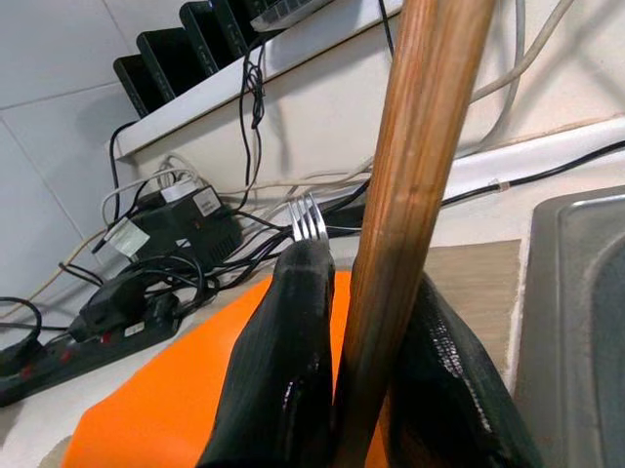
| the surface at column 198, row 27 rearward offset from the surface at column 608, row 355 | 337 millimeters |
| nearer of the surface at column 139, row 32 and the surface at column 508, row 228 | the surface at column 508, row 228 |
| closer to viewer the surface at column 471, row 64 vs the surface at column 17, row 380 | the surface at column 471, row 64 |
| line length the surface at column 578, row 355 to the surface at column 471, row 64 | 214 millimeters |
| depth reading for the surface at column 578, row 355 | 206 millimeters |
